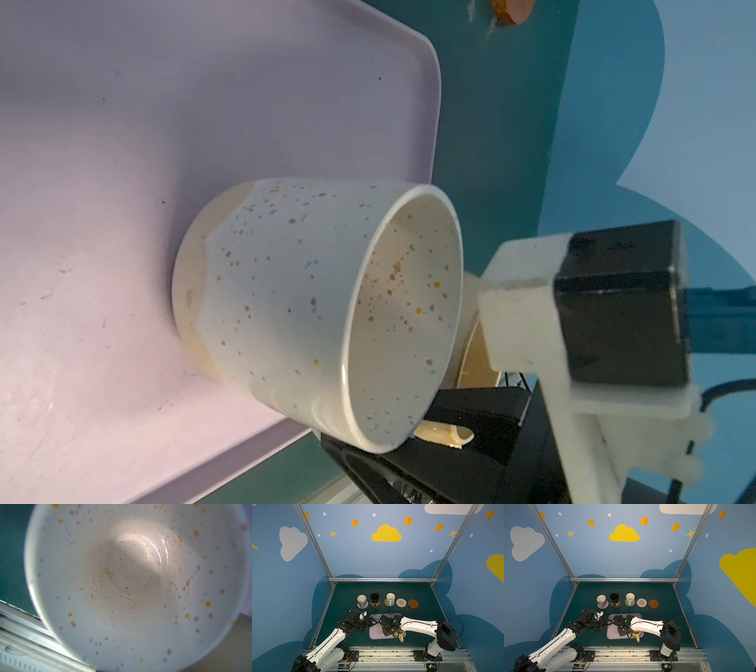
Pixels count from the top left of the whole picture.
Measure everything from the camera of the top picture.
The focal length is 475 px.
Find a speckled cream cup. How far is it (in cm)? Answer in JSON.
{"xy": [300, 302], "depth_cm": 15.5}
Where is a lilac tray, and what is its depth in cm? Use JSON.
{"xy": [78, 117], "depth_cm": 15.7}
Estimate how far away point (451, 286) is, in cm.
19.7
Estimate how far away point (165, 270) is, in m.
0.20
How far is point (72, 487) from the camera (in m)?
0.18
